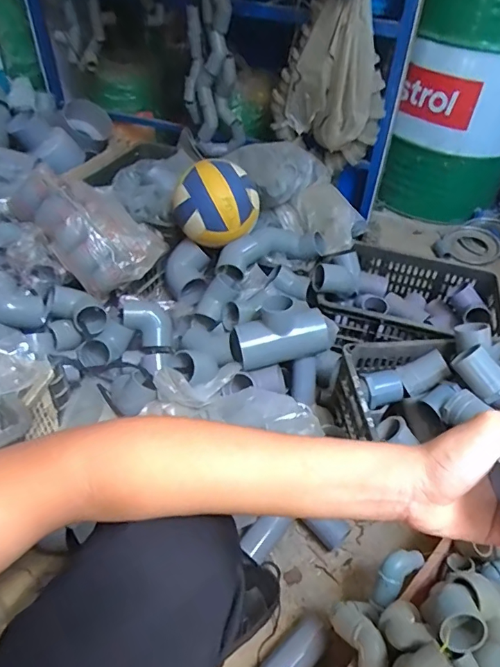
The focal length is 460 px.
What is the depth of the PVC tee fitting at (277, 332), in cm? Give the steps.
Edge pixels: (231, 351), (337, 327)
Real size ≈ 22.6 cm
Size in pixels = sqrt((337 - 231)^2 + (351 - 327)^2) = 109 px
Depth = focal length * real size / size in pixels = 460 * 22.6 / 109 = 95.4 cm
